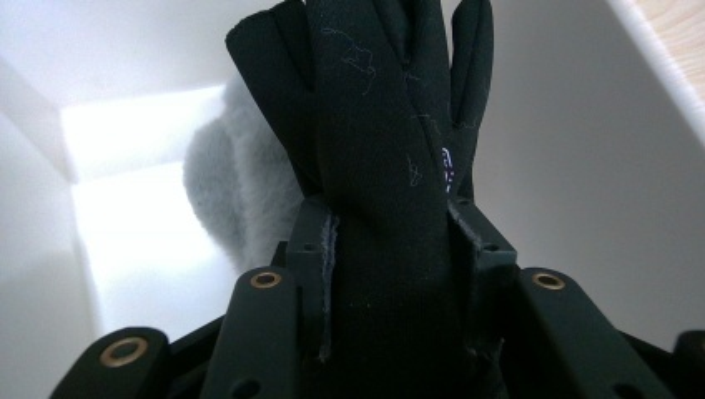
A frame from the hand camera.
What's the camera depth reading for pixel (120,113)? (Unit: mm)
220 millimetres
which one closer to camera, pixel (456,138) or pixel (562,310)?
Pixel (562,310)
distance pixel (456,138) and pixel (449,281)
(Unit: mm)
41 millimetres
